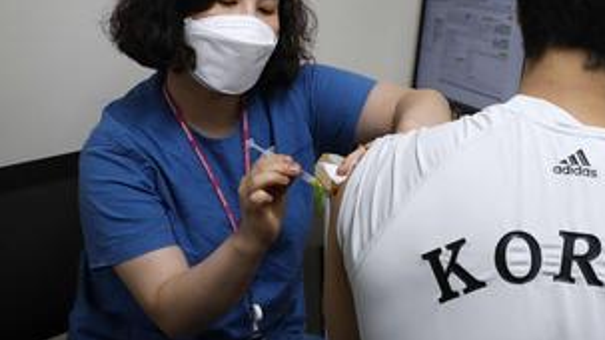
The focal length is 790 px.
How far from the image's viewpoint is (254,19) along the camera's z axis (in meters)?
1.25

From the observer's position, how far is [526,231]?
2.44 feet

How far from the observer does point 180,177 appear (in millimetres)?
1308

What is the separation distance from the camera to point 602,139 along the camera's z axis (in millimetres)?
777

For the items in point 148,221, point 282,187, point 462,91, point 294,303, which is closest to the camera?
point 282,187

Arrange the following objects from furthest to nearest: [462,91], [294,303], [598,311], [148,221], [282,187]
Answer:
[462,91]
[294,303]
[148,221]
[282,187]
[598,311]

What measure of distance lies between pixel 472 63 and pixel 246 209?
1212 mm

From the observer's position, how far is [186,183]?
1.31m

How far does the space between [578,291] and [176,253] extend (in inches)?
25.6

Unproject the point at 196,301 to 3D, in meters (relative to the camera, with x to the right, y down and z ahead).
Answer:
(-0.14, 0.18, 1.11)

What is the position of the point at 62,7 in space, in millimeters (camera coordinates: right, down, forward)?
(-641, -440, 2195)

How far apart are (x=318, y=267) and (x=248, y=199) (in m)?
1.32

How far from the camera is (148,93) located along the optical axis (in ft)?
4.46

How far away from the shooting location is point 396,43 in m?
2.40

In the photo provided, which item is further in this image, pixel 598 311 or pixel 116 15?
pixel 116 15

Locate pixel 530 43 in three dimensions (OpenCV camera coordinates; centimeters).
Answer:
(26, -14, 87)

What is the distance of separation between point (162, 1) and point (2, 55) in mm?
1107

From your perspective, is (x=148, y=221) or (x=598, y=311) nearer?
(x=598, y=311)

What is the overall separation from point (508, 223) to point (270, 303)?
718mm

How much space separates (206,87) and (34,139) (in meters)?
1.15

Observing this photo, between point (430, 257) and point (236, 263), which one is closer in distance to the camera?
point (430, 257)

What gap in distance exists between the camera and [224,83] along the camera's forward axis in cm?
126

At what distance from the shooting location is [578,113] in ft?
2.69
